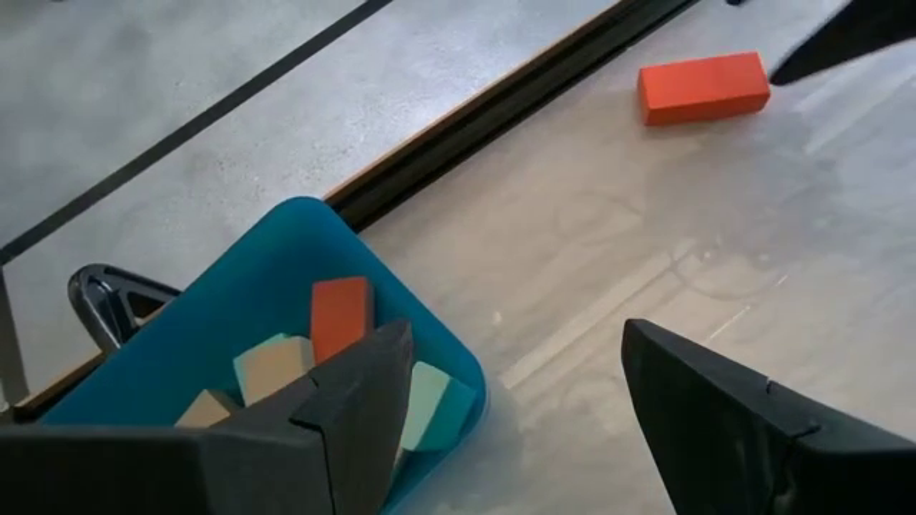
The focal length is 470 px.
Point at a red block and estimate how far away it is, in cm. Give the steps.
Pixel: (339, 315)
Edge pixels: (309, 323), (373, 314)
Apparent size = √((373 − 309)² + (323 − 314)²) = 65 px
True size ≈ 3.2 cm
Distance = focal length × true size / apparent size = 470 × 3.2 / 65 = 23.1 cm
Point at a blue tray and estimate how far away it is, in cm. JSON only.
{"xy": [215, 309], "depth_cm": 20.9}
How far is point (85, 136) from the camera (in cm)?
156.4
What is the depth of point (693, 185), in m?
0.241
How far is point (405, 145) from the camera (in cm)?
26.1
